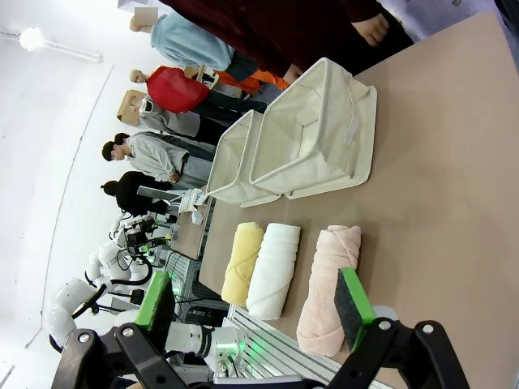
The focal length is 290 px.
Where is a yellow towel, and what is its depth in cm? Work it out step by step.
Pixel: (247, 237)
Endpoints: (231, 303), (252, 222)
Apparent size = √((252 − 231)² + (303 − 222)²) = 84 px
Actual size ≈ 22.5 cm
Depth = focal length × actual size ÷ apparent size = 290 × 22.5 ÷ 84 = 77.7 cm
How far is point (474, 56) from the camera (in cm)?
33.8
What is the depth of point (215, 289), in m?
1.023
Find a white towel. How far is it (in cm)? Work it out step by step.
Pixel: (272, 273)
Endpoints: (260, 318), (286, 225)
Apparent size = √((286 − 260)² + (318 − 225)²) = 97 px
Actual size ≈ 20.7 cm
Depth = focal length × actual size ÷ apparent size = 290 × 20.7 ÷ 97 = 61.9 cm
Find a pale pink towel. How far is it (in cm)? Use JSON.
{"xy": [319, 330], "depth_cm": 41.5}
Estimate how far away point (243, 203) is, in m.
0.974
